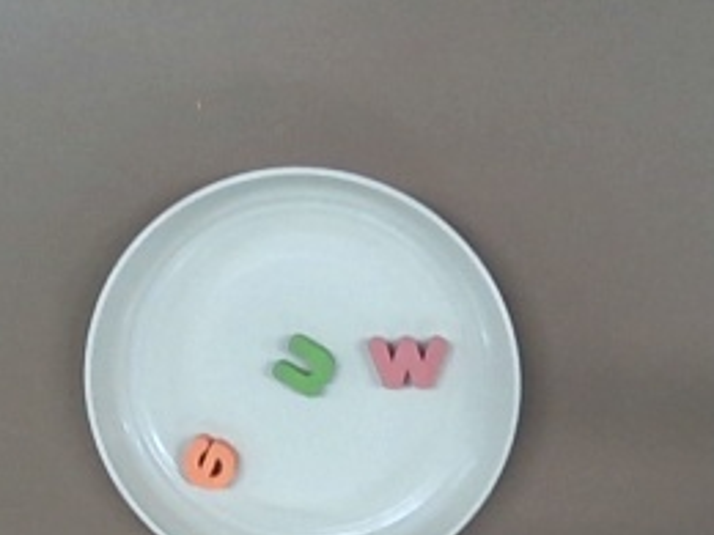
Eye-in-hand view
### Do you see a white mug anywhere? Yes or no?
No

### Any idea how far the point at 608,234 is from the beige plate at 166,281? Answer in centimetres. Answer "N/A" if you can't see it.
Around 20.3 cm

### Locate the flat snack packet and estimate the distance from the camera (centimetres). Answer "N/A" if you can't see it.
N/A

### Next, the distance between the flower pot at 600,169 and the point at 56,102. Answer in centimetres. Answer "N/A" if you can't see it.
N/A

